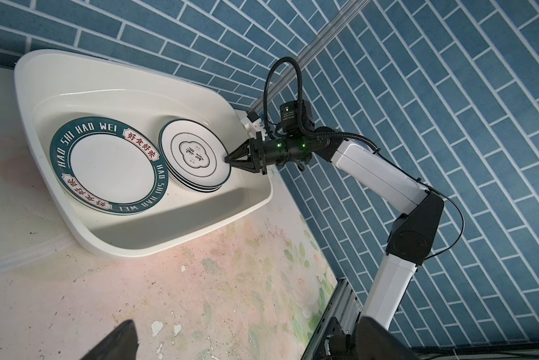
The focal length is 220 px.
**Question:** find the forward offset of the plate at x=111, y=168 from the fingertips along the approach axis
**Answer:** Roughly 298 millimeters

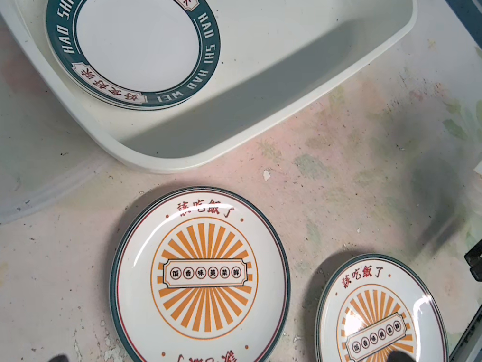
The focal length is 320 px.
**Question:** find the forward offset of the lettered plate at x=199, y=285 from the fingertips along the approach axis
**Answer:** Roughly 177 millimeters

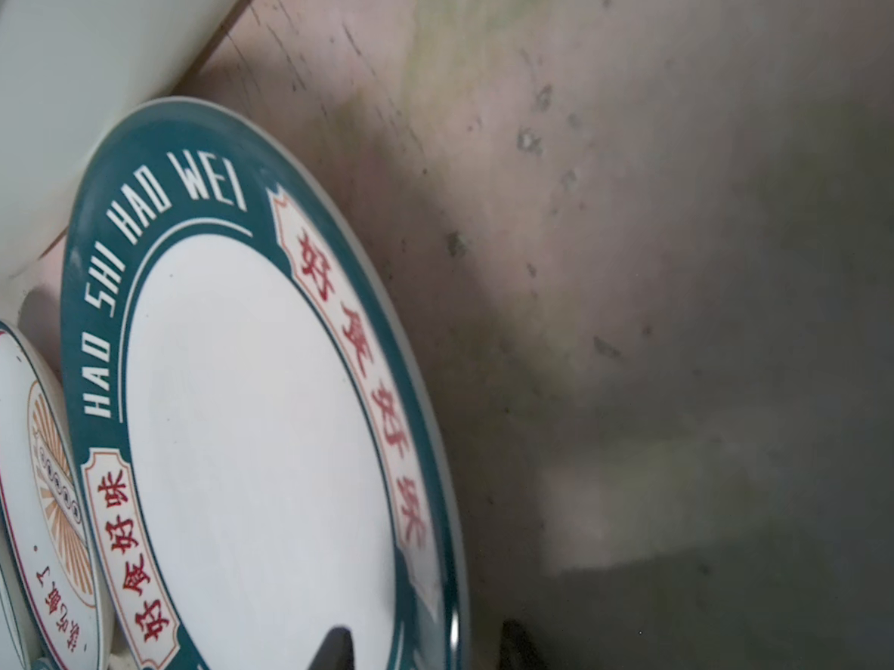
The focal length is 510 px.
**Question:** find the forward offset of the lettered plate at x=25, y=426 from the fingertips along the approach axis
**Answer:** Roughly 185 millimeters

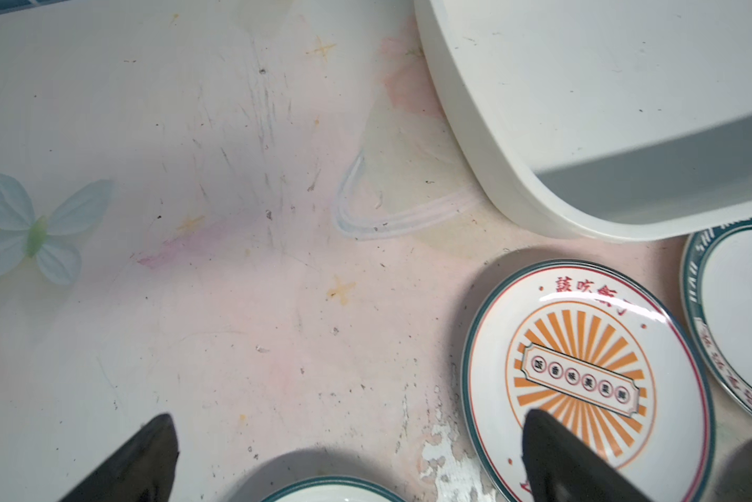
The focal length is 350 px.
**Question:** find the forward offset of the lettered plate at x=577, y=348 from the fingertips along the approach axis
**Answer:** Roughly 137 millimeters

